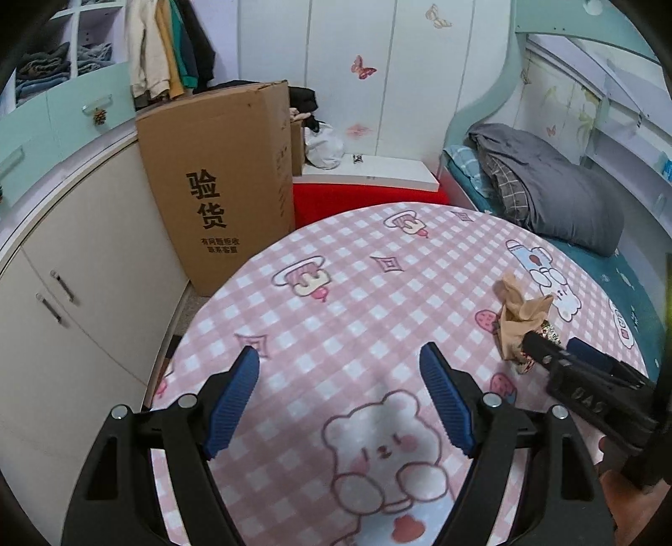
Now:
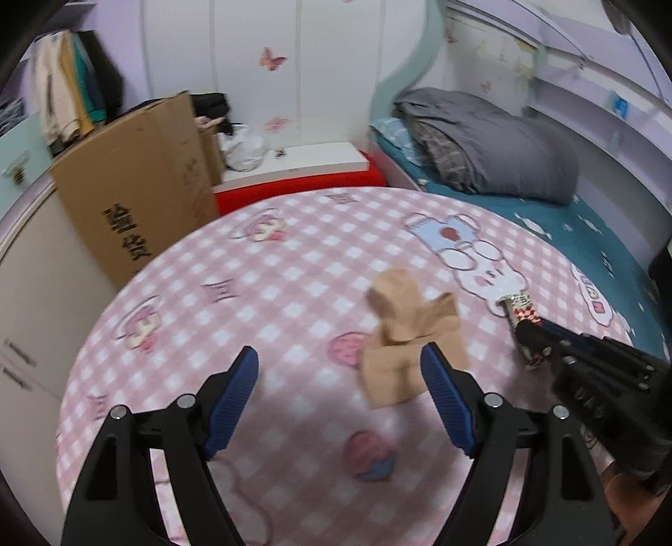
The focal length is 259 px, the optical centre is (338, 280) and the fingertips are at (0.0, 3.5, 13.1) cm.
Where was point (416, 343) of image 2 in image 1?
[527, 323]
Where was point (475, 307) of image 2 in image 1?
[553, 311]
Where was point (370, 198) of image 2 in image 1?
[481, 221]
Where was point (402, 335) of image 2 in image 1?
[522, 316]
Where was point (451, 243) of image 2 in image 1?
[536, 267]
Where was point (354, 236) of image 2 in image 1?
[477, 246]
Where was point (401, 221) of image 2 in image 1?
[505, 243]
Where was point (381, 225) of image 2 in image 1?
[493, 243]
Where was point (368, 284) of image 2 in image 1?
[492, 282]
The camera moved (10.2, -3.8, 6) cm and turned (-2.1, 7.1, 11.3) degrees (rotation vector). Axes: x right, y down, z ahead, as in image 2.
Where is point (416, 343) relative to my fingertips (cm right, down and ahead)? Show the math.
Same point in image 1: (527, 323)
Lens distortion: too large to triangulate
Depth by eye: about 14.4 cm
Right of the camera: about 4.6 cm
Down from the camera: about 3.7 cm
Offset = (right, down, depth) - fingertips = (4.6, 3.7, 14.4) - (0.0, 3.5, 13.1) = (4.6, 0.2, 1.3) cm
Between the fingers? maybe
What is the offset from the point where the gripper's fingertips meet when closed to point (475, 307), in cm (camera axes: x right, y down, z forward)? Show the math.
Same point in image 1: (553, 311)
Lens distortion: too large to triangulate
Depth by eye: about 17.4 cm
Right of the camera: about 10.3 cm
Down from the camera: about 2.0 cm
Offset = (right, down, depth) - fingertips = (10.3, 2.0, 17.4) - (0.0, 3.5, 13.1) = (10.3, -1.5, 4.3) cm
Between the fingers? no
